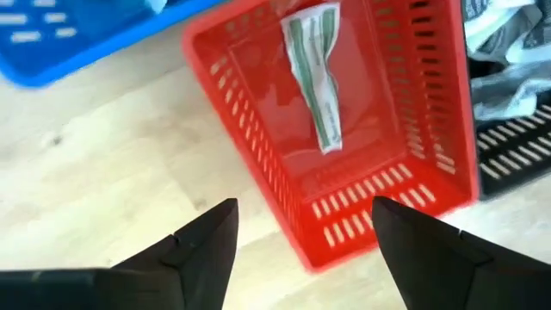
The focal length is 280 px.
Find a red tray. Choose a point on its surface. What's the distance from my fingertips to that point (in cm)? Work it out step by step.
Where the fingertips would meet: at (303, 206), depth ≈ 11.0 cm
Red tray: at (258, 164), depth ≈ 14.0 cm
Forward = object depth - fingertip depth = 14.0 - 11.0 = 3.0 cm
Right of the fingertips ≈ -2.0 cm
Down from the fingertips ≈ -1.6 cm
Total distance = sqrt(forward^2 + right^2 + down^2) = sqrt(3.0^2 + (-2.0)^2 + (-1.6)^2) = 3.9 cm
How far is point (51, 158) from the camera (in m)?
0.175
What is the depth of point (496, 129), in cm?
20.1
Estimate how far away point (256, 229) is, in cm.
22.1
